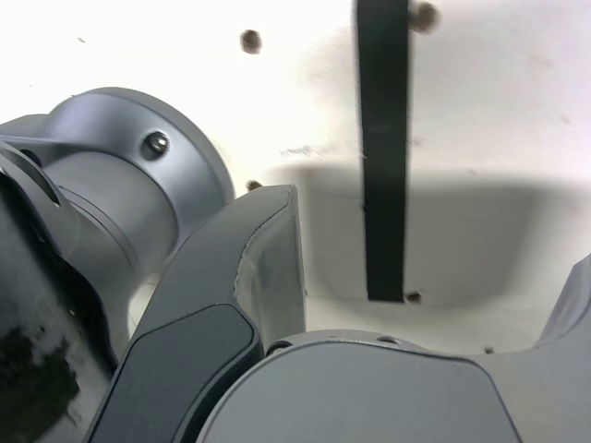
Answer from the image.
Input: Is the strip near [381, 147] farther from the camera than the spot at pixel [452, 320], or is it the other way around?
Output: spot at pixel [452, 320]
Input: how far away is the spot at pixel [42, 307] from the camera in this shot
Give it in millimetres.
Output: 111
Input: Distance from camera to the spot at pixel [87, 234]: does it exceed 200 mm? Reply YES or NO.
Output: NO
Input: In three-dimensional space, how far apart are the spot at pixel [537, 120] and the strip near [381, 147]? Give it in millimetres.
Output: 58
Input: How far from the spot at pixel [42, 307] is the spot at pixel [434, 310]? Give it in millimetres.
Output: 181
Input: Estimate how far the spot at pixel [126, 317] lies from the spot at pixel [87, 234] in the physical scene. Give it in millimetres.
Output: 39
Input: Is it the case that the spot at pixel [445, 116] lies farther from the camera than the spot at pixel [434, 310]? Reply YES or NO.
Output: NO
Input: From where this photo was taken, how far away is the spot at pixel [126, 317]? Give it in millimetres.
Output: 145
